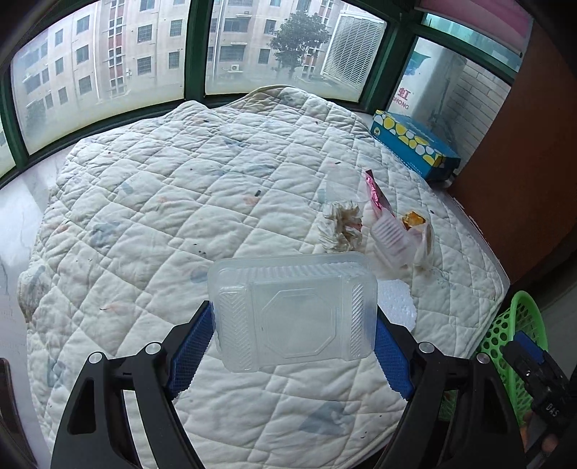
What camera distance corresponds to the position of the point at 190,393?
149 millimetres

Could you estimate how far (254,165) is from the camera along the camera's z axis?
34.4cm

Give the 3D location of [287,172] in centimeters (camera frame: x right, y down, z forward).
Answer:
(0.0, -11.8, 34.6)

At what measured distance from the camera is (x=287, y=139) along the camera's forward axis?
0.421 meters

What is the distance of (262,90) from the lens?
18.96 inches

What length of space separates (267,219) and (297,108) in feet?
1.331

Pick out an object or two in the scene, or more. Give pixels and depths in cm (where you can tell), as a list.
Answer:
- foam block (399, 301): 21.1 cm
- ribbed tray (391, 240): 21.0 cm
- basket (501, 338)
- clear tub (293, 312)
- crumpled tissue (341, 231): 24.1 cm
- pink wrapper (375, 195): 27.6 cm

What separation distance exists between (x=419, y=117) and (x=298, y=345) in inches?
43.89

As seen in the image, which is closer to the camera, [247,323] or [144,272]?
[247,323]

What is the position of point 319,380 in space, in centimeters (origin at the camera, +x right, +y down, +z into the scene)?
(3.0, 12.5, 17.8)

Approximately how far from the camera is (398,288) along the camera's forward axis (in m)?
0.221

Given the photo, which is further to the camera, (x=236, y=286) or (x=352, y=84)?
(x=352, y=84)

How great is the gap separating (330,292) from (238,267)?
0.157ft

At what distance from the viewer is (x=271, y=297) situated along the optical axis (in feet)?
0.331

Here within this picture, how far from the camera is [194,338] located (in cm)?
8.2

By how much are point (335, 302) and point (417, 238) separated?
216 millimetres

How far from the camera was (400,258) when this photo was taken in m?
0.216

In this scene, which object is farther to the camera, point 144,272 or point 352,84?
point 352,84
